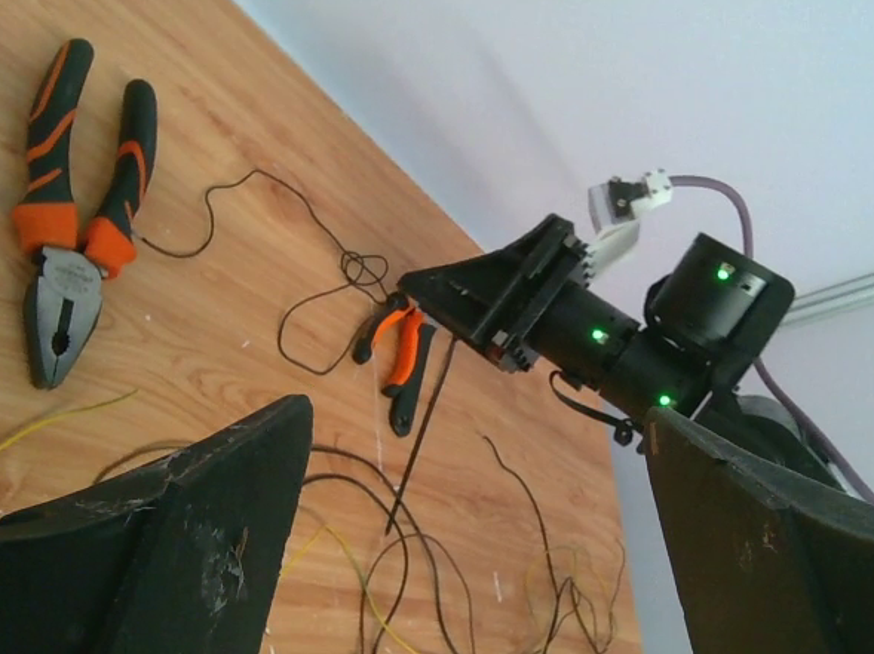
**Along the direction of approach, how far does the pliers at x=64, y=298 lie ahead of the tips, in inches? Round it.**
Close to 4 in.

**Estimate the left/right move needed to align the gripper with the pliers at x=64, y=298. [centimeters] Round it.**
Maybe 20 cm left.

